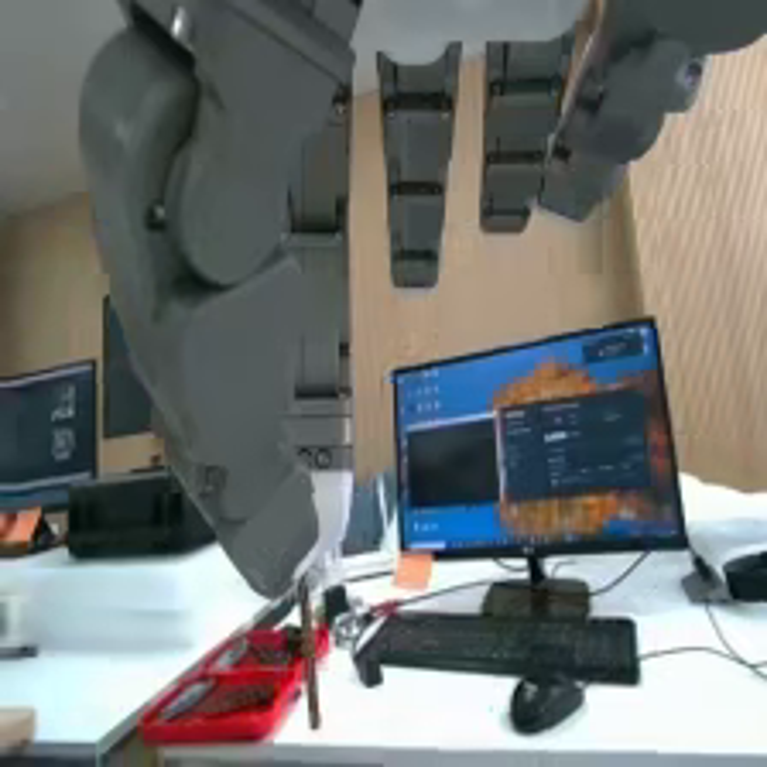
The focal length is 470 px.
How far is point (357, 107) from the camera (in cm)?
293.6
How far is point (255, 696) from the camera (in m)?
0.71
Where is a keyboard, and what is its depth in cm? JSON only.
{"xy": [604, 652], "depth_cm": 68.5}
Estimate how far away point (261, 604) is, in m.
1.17
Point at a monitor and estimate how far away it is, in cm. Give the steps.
Position in the image: (563, 443)
Edges: (399, 462), (668, 432)
Size in the image = sqrt((668 - 399)**2 + (462 - 432)**2) = 271 px
Physical size ~ 52.2 cm
Depth = focal length * physical size / size in the image = 470 * 52.2 / 271 = 90.5 cm
